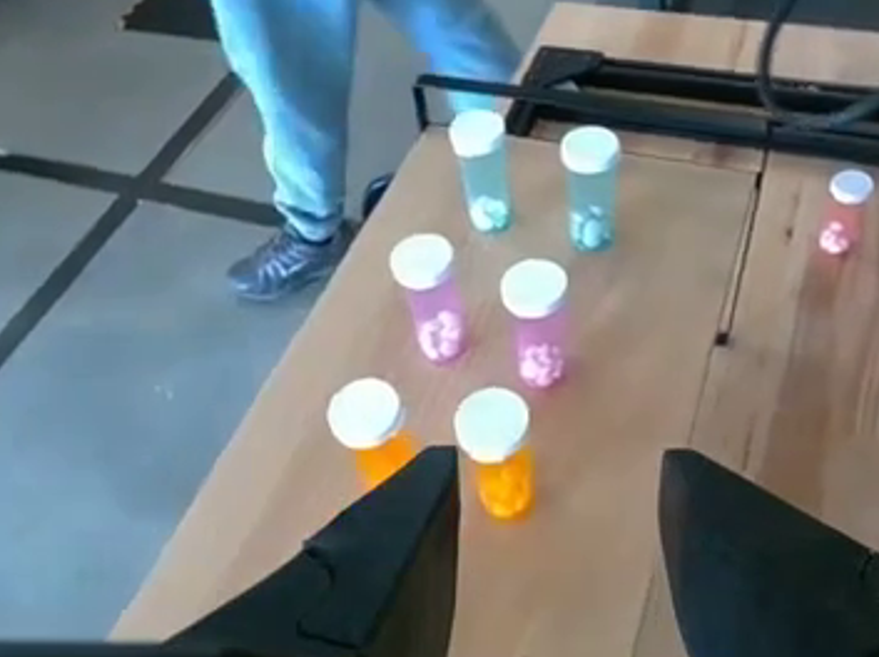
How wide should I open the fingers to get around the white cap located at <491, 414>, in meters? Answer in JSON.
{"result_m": 0.025}
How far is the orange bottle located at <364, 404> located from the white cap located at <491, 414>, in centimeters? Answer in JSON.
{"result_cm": 4.7}
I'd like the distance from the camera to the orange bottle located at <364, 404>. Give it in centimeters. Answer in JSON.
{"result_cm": 29.6}
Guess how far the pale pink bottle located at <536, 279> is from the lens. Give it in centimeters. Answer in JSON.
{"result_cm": 32.3}
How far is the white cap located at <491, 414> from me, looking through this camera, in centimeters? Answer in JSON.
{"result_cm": 28.7}
